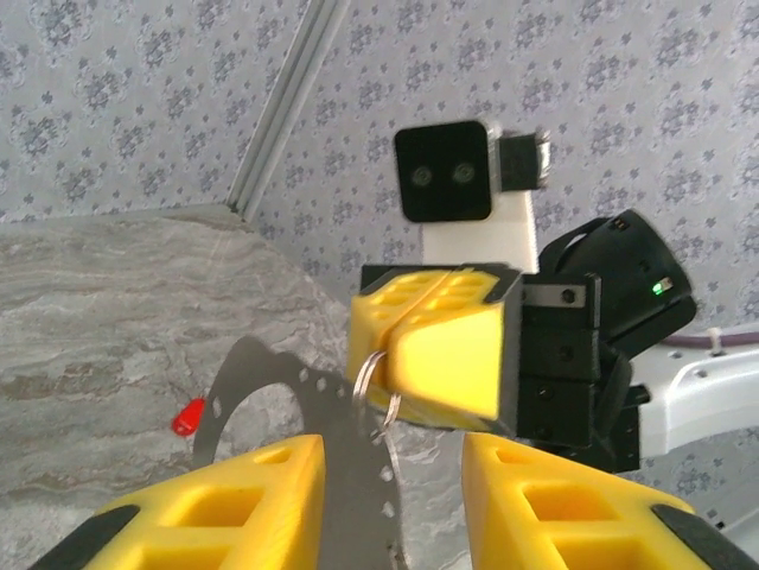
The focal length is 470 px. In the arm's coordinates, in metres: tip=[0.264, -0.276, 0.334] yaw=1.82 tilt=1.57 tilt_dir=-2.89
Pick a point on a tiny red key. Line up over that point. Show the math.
Tiny red key: at (186, 416)
Spot straight below the gripper: below the picture
Offset right in the picture ≈ -0.061 m
Offset up in the picture ≈ 0.276 m
Picture right, in the arm's axes = (cos(yaw), sin(yaw)) = (cos(1.82), sin(1.82)) = (-0.247, 0.969)
Picture up, in the arm's axes = (-sin(yaw), cos(yaw)) = (-0.969, -0.247)
Move = offset right × picture right + offset up × picture up = -0.061 × (-0.247, 0.969) + 0.276 × (-0.969, -0.247) = (-0.252, -0.127) m
Target = tip + move = (0.264, -0.276) + (-0.252, -0.127) = (0.012, -0.403) m
Distance to move = √((-0.252)² + (-0.127)²) = 0.282 m
Lined up to begin with (within 0.02 m)? 0.282 ≥ 0.02, so no
